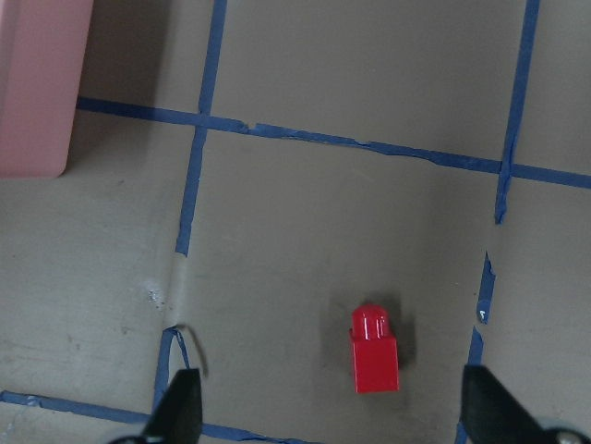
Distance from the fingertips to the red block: 154 mm.
